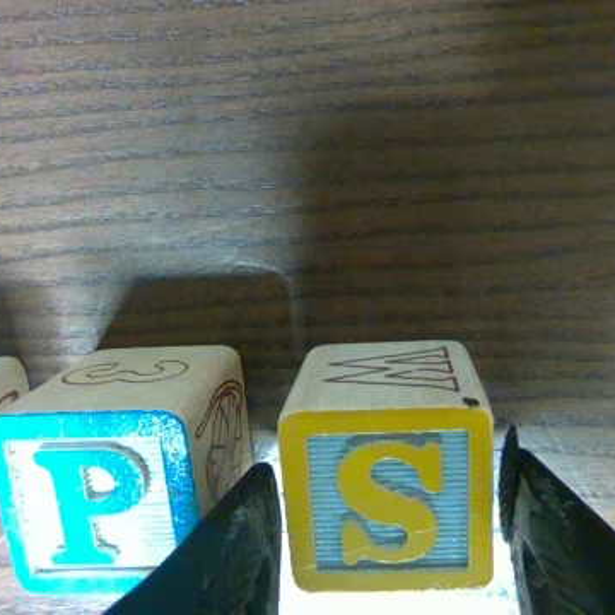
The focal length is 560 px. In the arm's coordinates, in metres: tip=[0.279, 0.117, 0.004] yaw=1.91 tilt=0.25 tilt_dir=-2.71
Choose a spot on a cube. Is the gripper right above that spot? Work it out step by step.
Cube: pixel (120, 446)
Going straight down, the gripper lands at: (378, 508)
Gap right in the picture ≈ -0.035 m
Gap up in the picture ≈ 0.017 m
Picture right, in the arm's axes = (cos(yaw), sin(yaw)) = (cos(1.91), sin(1.91)) = (-0.333, 0.943)
Picture up, in the arm's axes = (-sin(yaw), cos(yaw)) = (-0.943, -0.333)
Move = gap right × picture right + gap up × picture up = -0.035 × (-0.333, 0.943) + 0.017 × (-0.943, -0.333) = (-0.004, -0.039) m
Goal = tip + move = (0.279, 0.117) + (-0.004, -0.039) = (0.275, 0.078) m
Distance to move = √((-0.004)² + (-0.039)²) = 0.039 m
Lined up (within 0.02 m)? 0.039 ≥ 0.02, so no
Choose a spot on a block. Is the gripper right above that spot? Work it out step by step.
Block: pixel (386, 445)
Going straight down, the gripper lands at: (378, 508)
Gap right in the picture ≈ 0.002 m
Gap up in the picture ≈ 0.018 m
Picture right, in the arm's axes = (cos(yaw), sin(yaw)) = (cos(1.91), sin(1.91)) = (-0.333, 0.943)
Picture up, in the arm's axes = (-sin(yaw), cos(yaw)) = (-0.943, -0.333)
Move = gap right × picture right + gap up × picture up = 0.002 × (-0.333, 0.943) + 0.018 × (-0.943, -0.333) = (-0.018, -0.004) m
Goal = tip + move = (0.279, 0.117) + (-0.018, -0.004) = (0.261, 0.113) m
Distance to move = √((-0.018)² + (-0.004)²) = 0.018 m
Lined up (within 0.02 m)? 0.018 < 0.02, so yes
